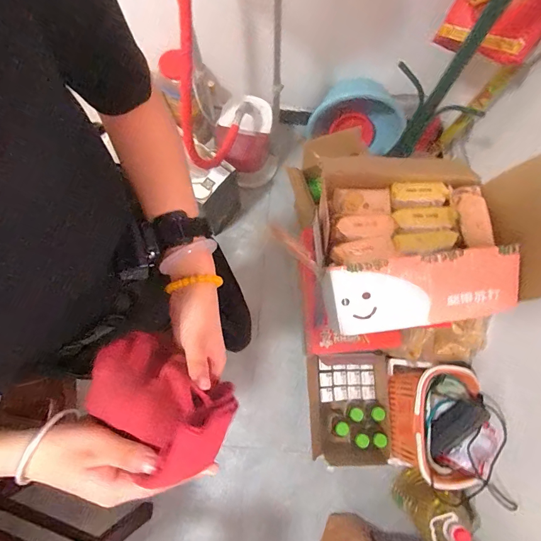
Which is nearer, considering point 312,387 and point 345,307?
point 345,307

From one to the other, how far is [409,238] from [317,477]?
37.60 inches

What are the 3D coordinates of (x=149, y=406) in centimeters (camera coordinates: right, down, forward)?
(-9.8, 11.0, 28.6)

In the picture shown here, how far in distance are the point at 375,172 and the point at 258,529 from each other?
4.019 ft

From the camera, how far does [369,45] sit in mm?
1277

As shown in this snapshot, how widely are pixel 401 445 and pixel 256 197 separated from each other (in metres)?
1.067

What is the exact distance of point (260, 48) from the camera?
1205 millimetres

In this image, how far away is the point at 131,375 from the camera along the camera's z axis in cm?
30.5

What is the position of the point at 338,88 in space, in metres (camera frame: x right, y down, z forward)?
(0.251, -0.669, 1.293)

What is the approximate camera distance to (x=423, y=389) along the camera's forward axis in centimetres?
105.7

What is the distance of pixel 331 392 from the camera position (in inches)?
48.75

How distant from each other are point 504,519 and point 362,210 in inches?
43.83

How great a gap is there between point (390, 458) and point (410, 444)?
3.27 inches

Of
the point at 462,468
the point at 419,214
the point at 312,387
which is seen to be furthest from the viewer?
the point at 312,387

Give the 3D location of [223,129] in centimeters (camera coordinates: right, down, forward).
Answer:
(-18.2, -54.9, 136.9)

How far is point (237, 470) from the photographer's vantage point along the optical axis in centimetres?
126.6

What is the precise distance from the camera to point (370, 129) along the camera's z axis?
1.450 meters

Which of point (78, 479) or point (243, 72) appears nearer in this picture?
point (78, 479)

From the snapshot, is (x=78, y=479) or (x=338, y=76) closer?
(x=78, y=479)

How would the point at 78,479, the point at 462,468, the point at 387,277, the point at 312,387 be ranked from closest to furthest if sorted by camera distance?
the point at 78,479, the point at 387,277, the point at 462,468, the point at 312,387

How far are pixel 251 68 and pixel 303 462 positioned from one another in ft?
4.751

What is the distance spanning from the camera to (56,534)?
39.67 inches

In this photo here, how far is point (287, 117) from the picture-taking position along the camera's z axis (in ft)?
5.174
